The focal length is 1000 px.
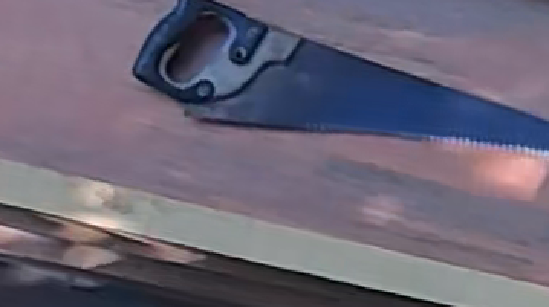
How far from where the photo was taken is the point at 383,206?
1.07 m

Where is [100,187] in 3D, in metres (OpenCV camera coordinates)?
(-0.176, 0.034, 1.037)

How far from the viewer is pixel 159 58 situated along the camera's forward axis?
1078 mm

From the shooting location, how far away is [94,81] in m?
1.10

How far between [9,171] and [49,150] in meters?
0.06

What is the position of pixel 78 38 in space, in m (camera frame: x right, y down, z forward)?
(-0.213, -0.126, 1.107)

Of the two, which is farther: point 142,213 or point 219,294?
point 219,294

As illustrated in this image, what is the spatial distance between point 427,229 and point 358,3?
0.862 ft

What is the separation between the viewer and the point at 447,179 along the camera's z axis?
107.9cm

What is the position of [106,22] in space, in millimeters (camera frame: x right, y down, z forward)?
(-184, -145, 1111)

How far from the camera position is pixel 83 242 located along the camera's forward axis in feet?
3.61

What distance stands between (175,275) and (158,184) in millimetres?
111

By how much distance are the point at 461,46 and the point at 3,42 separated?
1.644ft

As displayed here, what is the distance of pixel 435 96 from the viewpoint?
3.567 ft

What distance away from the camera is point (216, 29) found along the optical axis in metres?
1.08

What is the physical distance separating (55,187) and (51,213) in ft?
0.10

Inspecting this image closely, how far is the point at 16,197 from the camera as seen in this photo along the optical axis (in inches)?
41.12

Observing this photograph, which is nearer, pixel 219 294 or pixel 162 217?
pixel 162 217

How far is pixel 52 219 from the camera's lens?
106.1 centimetres

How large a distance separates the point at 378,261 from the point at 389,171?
0.12 meters
